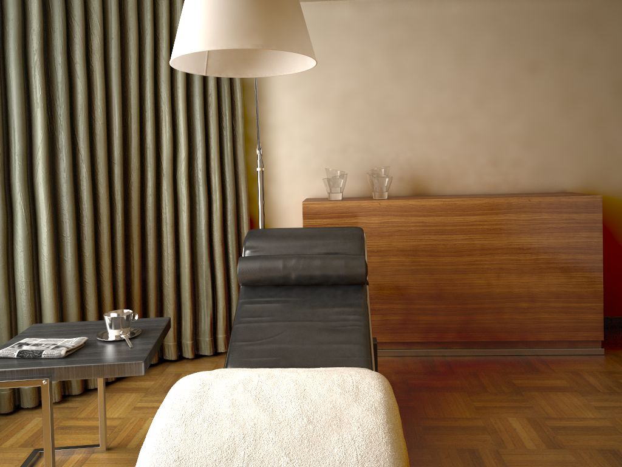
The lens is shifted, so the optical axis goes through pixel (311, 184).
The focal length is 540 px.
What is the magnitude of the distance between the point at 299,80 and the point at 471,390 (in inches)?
81.9

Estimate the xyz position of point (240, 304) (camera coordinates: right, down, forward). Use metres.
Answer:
(-0.31, 0.52, 2.32)

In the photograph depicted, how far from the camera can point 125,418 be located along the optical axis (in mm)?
2386

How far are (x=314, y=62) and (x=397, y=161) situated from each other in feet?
6.17

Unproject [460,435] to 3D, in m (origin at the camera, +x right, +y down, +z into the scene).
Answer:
(0.60, 1.00, 2.16)

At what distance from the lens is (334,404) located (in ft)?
4.38

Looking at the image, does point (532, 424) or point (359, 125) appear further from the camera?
point (359, 125)

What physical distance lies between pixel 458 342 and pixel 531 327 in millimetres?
411

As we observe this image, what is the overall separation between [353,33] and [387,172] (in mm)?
970

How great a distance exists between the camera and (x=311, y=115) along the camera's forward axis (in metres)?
3.49

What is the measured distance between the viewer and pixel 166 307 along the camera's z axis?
3.05 metres

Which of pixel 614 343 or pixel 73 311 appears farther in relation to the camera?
pixel 614 343

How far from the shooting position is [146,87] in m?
2.92

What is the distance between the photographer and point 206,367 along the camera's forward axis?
2.98 m

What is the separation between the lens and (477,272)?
119 inches

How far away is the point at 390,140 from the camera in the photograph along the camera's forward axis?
3471mm

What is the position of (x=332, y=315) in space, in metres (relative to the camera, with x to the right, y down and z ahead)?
(0.09, 0.54, 2.24)

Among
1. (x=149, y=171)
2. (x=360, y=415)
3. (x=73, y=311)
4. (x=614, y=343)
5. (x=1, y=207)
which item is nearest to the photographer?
(x=360, y=415)

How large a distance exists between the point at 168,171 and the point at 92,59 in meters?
0.70

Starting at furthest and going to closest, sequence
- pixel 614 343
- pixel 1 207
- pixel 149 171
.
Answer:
pixel 614 343 → pixel 149 171 → pixel 1 207

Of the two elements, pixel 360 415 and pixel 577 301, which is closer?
pixel 360 415

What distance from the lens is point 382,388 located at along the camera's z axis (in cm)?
140

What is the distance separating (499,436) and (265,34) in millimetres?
1794
